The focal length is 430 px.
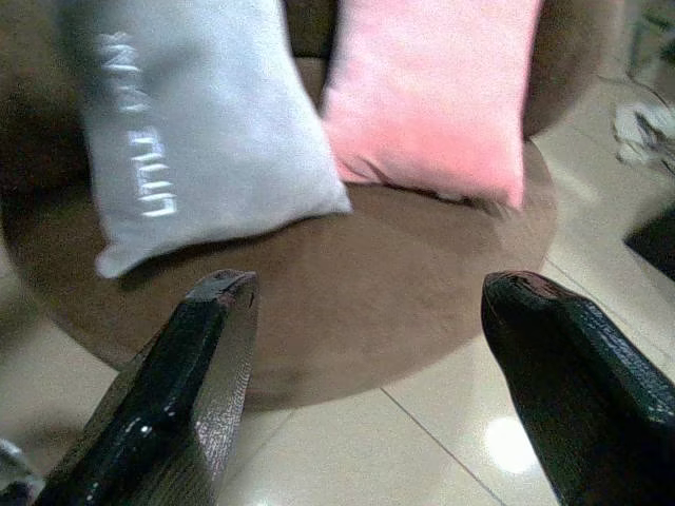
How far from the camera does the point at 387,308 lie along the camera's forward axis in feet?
1.572

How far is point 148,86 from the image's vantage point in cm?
34.8

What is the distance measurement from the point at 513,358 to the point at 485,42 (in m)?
0.495

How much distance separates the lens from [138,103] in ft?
1.146

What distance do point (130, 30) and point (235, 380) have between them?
354 mm

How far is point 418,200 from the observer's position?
0.546 metres

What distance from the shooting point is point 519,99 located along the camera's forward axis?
506 millimetres

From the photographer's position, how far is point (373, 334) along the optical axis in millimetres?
469

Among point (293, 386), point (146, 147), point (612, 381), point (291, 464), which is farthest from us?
point (291, 464)

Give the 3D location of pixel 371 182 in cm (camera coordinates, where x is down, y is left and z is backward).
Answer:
(-8.1, -4.3, -53.2)

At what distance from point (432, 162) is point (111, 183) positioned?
1.097 feet

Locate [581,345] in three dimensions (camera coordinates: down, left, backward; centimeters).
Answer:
(1.5, -3.8, -6.7)

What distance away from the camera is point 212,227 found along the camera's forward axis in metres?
0.387

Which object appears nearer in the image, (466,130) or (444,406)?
(466,130)

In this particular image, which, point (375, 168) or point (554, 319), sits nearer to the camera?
point (554, 319)

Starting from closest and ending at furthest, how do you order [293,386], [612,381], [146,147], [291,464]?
[612,381]
[146,147]
[293,386]
[291,464]

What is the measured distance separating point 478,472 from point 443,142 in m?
0.623

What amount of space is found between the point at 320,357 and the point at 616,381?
0.406 metres

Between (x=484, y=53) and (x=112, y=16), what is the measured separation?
0.379 meters

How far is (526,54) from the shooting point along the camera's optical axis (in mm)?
499

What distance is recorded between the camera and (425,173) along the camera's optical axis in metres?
0.508

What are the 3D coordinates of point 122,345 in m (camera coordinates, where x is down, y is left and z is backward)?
(0.097, 0.214, -0.430)

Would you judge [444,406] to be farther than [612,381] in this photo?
Yes
